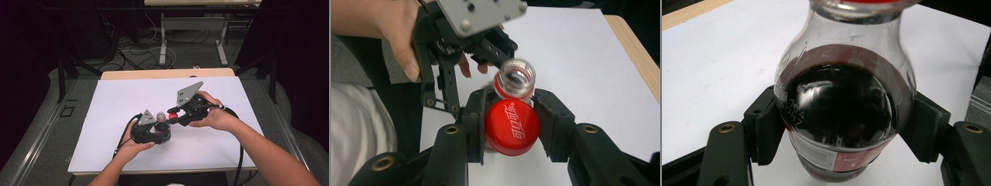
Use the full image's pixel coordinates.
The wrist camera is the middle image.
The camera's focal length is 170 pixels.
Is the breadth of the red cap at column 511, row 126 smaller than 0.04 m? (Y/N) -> Y
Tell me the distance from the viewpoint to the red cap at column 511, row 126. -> 0.09 m
